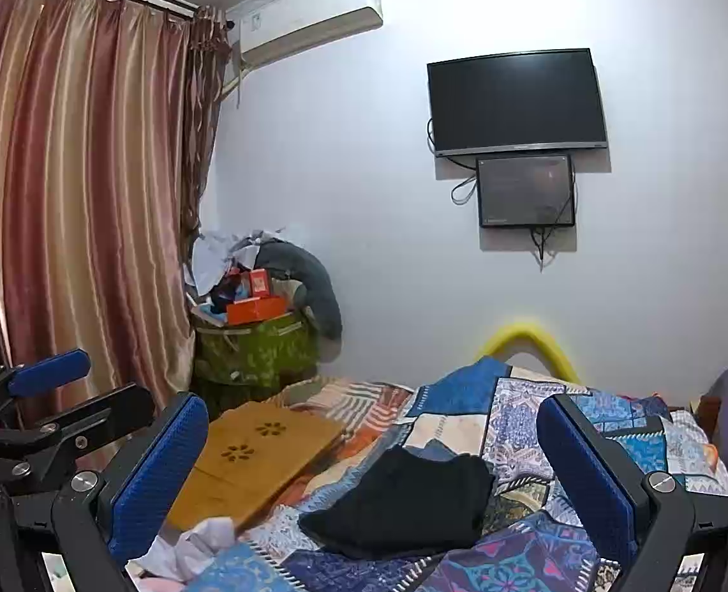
Let me know the depth of the spot at (591, 241). Answer: 1.40 m
Based on this photo, what's the distance between the spot at (700, 200) and the spot at (497, 215)? Answer: 0.92 m
What depth does the camera see the spot at (222, 460) at? Answer: 0.81 m
Find the depth of the spot at (436, 170). Answer: 1.65 m
Where along the depth axis is the spot at (683, 233), counting from the camera? Answer: 1.21 m
